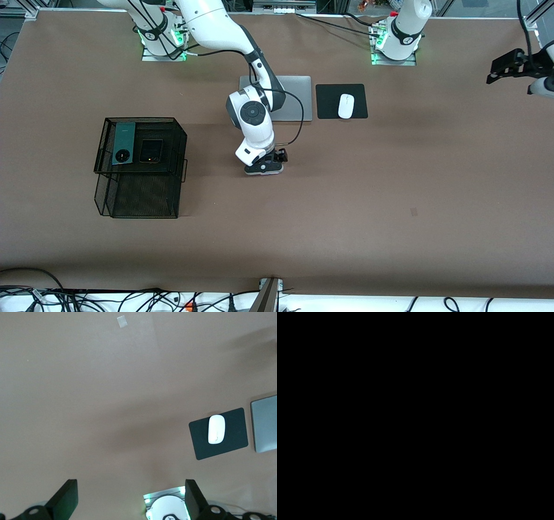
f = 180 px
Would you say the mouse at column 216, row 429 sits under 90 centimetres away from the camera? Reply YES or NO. YES
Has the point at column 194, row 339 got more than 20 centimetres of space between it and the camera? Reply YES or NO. YES
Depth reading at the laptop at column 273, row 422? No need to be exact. About 66 centimetres from the camera.
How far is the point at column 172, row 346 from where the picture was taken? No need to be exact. Somewhere near 58 centimetres.
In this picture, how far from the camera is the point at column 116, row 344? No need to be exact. 58 centimetres.
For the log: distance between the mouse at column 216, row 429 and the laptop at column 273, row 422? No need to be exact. I'd say 22 centimetres.
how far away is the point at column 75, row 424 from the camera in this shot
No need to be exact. 65 centimetres.
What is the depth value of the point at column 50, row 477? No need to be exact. 72 centimetres or so.
